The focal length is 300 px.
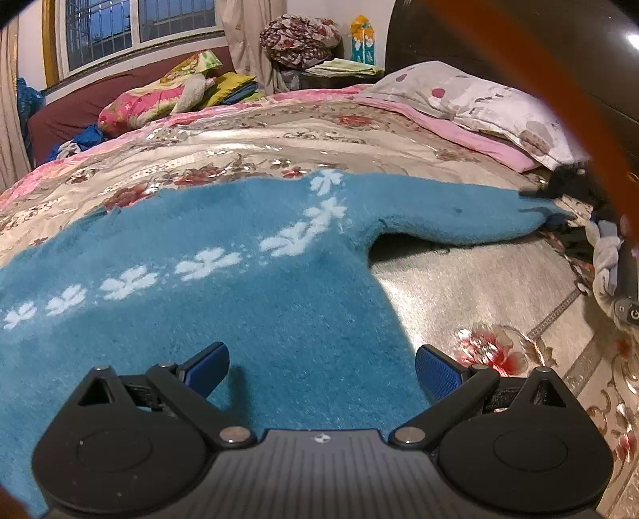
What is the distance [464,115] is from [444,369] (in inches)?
25.99

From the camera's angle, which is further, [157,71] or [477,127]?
[157,71]

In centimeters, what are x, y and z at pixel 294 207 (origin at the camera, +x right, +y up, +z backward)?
(-2.6, 6.7, -27.9)

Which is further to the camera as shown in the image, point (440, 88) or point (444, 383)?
point (440, 88)

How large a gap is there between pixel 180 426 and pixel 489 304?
0.724 feet

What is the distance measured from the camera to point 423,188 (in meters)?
0.299

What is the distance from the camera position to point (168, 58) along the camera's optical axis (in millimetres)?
1379

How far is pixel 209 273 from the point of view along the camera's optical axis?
0.705 ft

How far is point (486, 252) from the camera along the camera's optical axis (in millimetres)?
248

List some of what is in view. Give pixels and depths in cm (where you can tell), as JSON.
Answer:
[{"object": "floral bedspread", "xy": [471, 288], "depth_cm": 21.7}, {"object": "small blue sweater", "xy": [248, 303], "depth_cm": 19.0}, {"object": "pillow", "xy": [471, 100], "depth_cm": 54.6}, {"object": "window", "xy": [139, 31]}]

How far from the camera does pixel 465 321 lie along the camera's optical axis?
195 mm

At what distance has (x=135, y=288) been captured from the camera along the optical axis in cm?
20.3

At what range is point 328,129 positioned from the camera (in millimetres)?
602

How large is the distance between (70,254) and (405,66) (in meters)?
1.441

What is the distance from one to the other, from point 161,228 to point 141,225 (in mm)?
33

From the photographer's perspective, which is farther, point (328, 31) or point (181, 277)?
point (328, 31)

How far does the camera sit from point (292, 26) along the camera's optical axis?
1.329 meters

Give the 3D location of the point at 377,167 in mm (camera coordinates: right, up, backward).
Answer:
(83, 165, -420)
